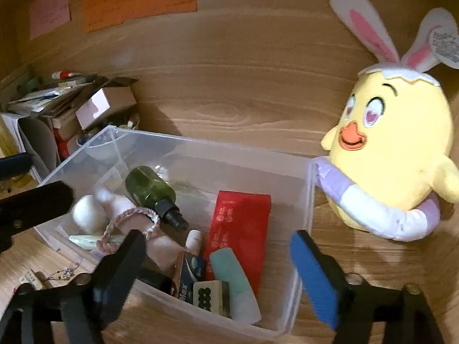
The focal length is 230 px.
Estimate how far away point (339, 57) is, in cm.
22.5
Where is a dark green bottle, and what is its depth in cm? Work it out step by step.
Pixel: (148, 191)
Opposite edges: (150, 208), (170, 187)
Span in the image = sqrt((170 - 150)**2 + (208 - 187)**2) = 29 px
True span ~ 3.1 cm
Distance = focal length * true span / span in the image = 230 * 3.1 / 29 = 24.6 cm
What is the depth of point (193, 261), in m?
0.181
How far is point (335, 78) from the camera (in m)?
0.244
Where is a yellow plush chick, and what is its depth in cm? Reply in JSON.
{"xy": [389, 140], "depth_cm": 14.3}
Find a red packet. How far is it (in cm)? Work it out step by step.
Pixel: (240, 216)
Opposite edges: (208, 235), (265, 245)
Span in the image = sqrt((265 - 208)**2 + (245 - 235)**2) = 58 px
True span ~ 5.4 cm
Distance = focal length * true span / span in the image = 230 * 5.4 / 58 = 21.4 cm
